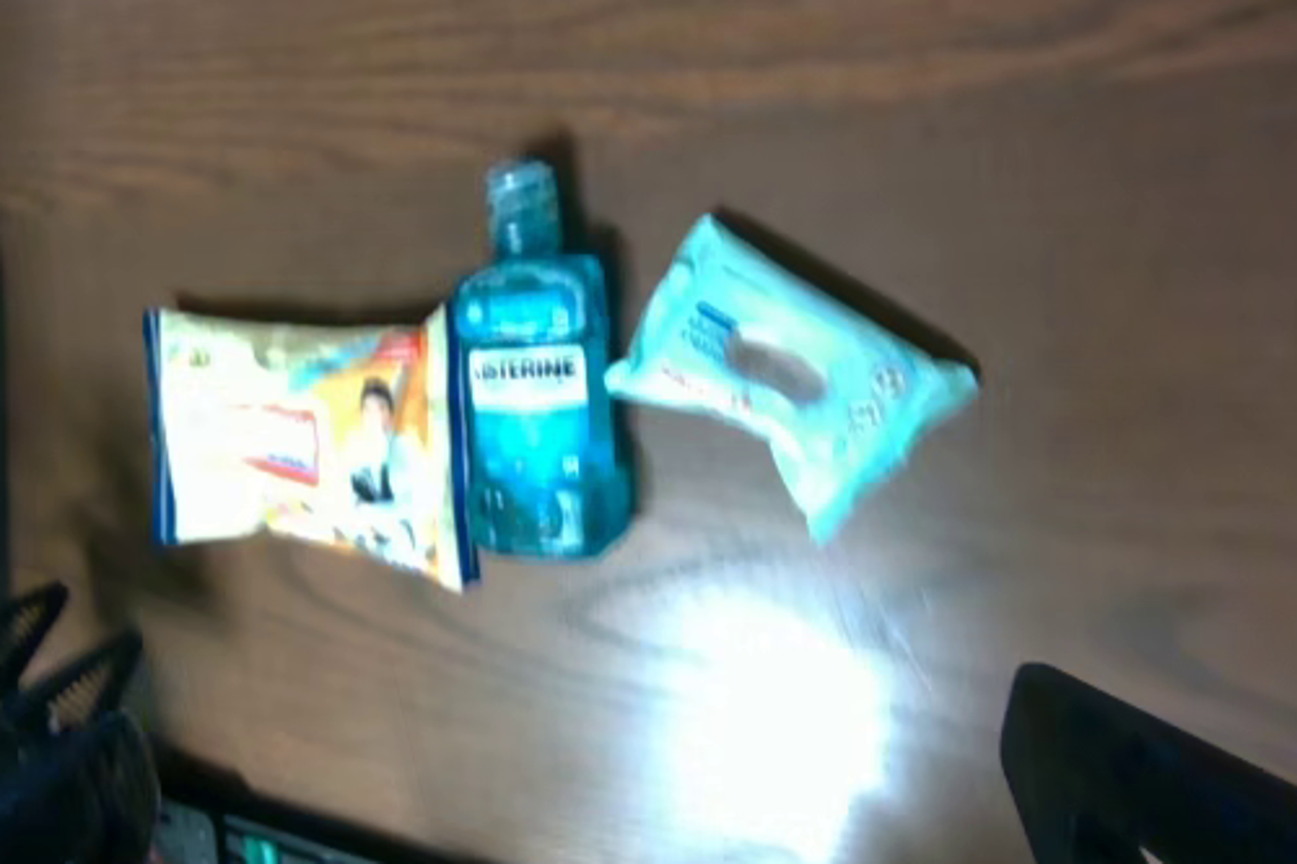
[request] To drag a selection box from the center of the Listerine bottle seen at (548, 494) to the center of the packet seen at (756, 356) in top-origin pixel coordinates, would the y displacement be positive or negative? Return JSON.
[reply] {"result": "negative"}
[request] If the Listerine bottle seen at (548, 494) had been mistakenly moved to exactly where the packet seen at (756, 356) is, which way would it need to go back in the image, right or left? Return JSON.
[reply] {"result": "left"}
[request] If you edit the photo so the Listerine bottle seen at (548, 494) and the packet seen at (756, 356) trade places, would the packet seen at (756, 356) then be on the left or right of the Listerine bottle seen at (548, 494)? Return JSON.
[reply] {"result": "left"}
